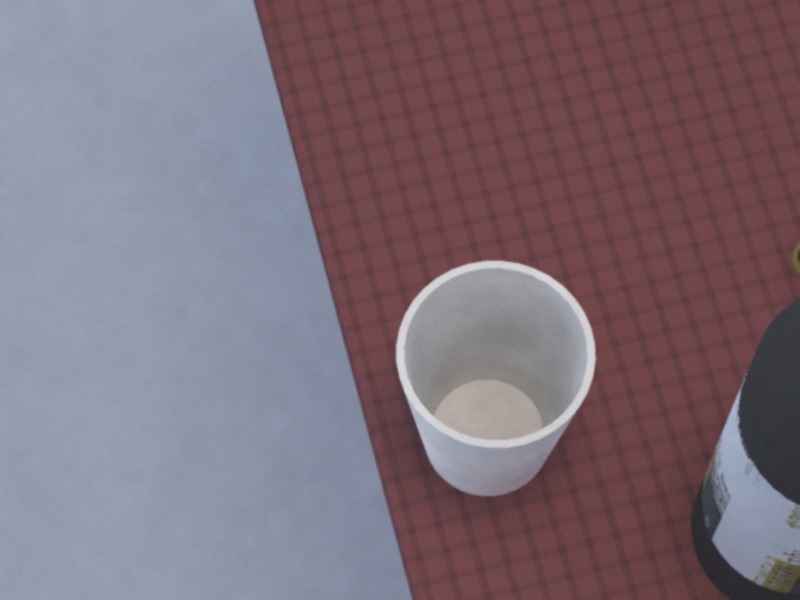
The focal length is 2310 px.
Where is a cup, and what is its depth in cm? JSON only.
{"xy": [493, 372], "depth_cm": 99.4}
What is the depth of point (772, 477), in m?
0.82
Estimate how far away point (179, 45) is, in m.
1.96
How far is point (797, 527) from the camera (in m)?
0.85
